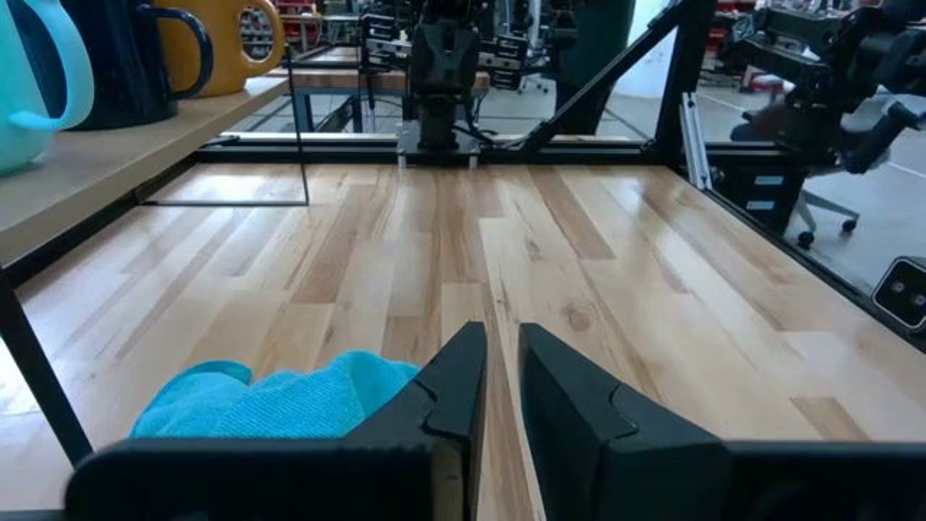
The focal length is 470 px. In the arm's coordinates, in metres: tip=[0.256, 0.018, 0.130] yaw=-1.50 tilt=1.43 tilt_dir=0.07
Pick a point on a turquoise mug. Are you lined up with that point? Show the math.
Turquoise mug: pixel (26, 125)
Where the gripper would land, going straight down: below the picture
Gap right in the picture ≈ -0.212 m
Gap up in the picture ≈ 0.129 m
Picture right, in the arm's axes = (cos(yaw), sin(yaw)) = (cos(-1.50), sin(-1.50)) = (0.071, -0.997)
Picture up, in the arm's axes = (-sin(yaw), cos(yaw)) = (0.997, 0.071)
Move = gap right × picture right + gap up × picture up = -0.212 × (0.071, -0.997) + 0.129 × (0.997, 0.071) = (0.114, 0.221) m
Target = tip + move = (0.256, 0.018) + (0.114, 0.221) = (0.370, 0.239) m
Length of the move = √(0.114² + 0.221²) = 0.249 m
Lined up (within 0.02 m)? 0.249 ≥ 0.02, so no
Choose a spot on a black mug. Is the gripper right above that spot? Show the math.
Black mug: pixel (136, 99)
Where the gripper would land, going straight down: below the picture
Gap right in the picture ≈ -0.227 m
Gap up in the picture ≈ 0.232 m
Picture right, in the arm's axes = (cos(yaw), sin(yaw)) = (cos(-1.50), sin(-1.50)) = (0.071, -0.997)
Picture up, in the arm's axes = (-sin(yaw), cos(yaw)) = (0.997, 0.071)
Move = gap right × picture right + gap up × picture up = -0.227 × (0.071, -0.997) + 0.232 × (0.997, 0.071) = (0.215, 0.243) m
Target = tip + move = (0.256, 0.018) + (0.215, 0.243) = (0.471, 0.261) m
Length of the move = √(0.215² + 0.243²) = 0.324 m
Lined up (within 0.02 m)? 0.324 ≥ 0.02, so no
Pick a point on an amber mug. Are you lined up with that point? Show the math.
Amber mug: pixel (229, 60)
Where the gripper would land, going straight down: below the picture
Gap right in the picture ≈ -0.218 m
Gap up in the picture ≈ 0.352 m
Picture right, in the arm's axes = (cos(yaw), sin(yaw)) = (cos(-1.50), sin(-1.50)) = (0.071, -0.997)
Picture up, in the arm's axes = (-sin(yaw), cos(yaw)) = (0.997, 0.071)
Move = gap right × picture right + gap up × picture up = -0.218 × (0.071, -0.997) + 0.352 × (0.997, 0.071) = (0.335, 0.242) m
Target = tip + move = (0.256, 0.018) + (0.335, 0.242) = (0.591, 0.260) m
Length of the move = √(0.335² + 0.242²) = 0.413 m
Lined up (within 0.02 m)? 0.413 ≥ 0.02, so no
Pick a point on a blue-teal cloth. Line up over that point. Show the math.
Blue-teal cloth: pixel (210, 404)
Where the gripper would land, going straight down: below the picture
Gap right in the picture ≈ -0.139 m
Gap up in the picture ≈ 0.088 m
Picture right, in the arm's axes = (cos(yaw), sin(yaw)) = (cos(-1.50), sin(-1.50)) = (0.071, -0.997)
Picture up, in the arm's axes = (-sin(yaw), cos(yaw)) = (0.997, 0.071)
Move = gap right × picture right + gap up × picture up = -0.139 × (0.071, -0.997) + 0.088 × (0.997, 0.071) = (0.078, 0.145) m
Target = tip + move = (0.256, 0.018) + (0.078, 0.145) = (0.334, 0.163) m
Length of the move = √(0.078² + 0.145²) = 0.165 m
Already lined up (within 0.02 m)? 0.165 ≥ 0.02, so no
